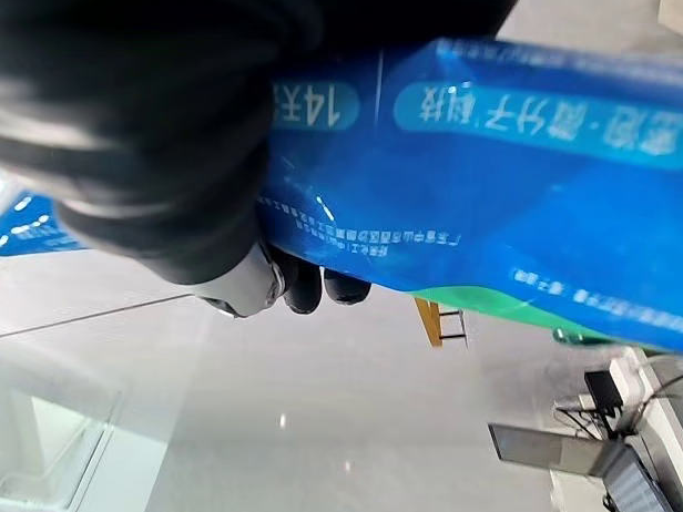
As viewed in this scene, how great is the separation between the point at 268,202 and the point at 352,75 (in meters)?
0.04

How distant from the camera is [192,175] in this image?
6.2cm

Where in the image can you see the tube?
[515,210]

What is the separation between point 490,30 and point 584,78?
0.02 metres

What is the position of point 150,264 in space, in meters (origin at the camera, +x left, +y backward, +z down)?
(0.045, -0.079, 0.002)

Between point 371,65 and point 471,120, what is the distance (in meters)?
0.03

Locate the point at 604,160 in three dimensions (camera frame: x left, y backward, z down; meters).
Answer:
(-0.058, -0.083, -0.021)

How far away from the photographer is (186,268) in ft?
0.27

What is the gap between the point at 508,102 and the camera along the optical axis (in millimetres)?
76

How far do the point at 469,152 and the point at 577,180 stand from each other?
0.04 metres

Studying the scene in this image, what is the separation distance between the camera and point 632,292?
9.2cm

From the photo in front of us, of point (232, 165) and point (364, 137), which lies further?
point (364, 137)

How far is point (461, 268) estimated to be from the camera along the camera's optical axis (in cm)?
10.6

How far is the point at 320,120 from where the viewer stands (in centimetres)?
9.4

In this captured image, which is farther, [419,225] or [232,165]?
[419,225]

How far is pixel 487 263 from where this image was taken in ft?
0.36

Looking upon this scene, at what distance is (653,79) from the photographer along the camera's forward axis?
77 mm
